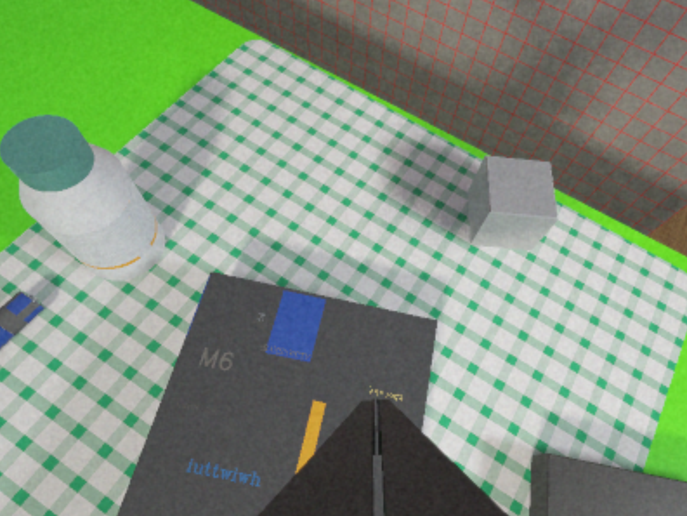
| the spot at pixel (x=283, y=39) distance to camera | 75.6 cm |
| the block near (x=510, y=204) distance to camera | 26.1 cm |
| the bottle near (x=82, y=197) distance to camera | 21.7 cm |
| the book near (x=243, y=443) distance to camera | 21.2 cm |
| the spot at pixel (x=483, y=80) distance to camera | 60.2 cm |
| the spot at pixel (x=498, y=289) distance to camera | 28.1 cm |
| camera distance difference the spot at pixel (x=58, y=391) vs the spot at pixel (x=39, y=181) | 4.6 cm |
| the spot at pixel (x=431, y=105) z-depth | 68.6 cm |
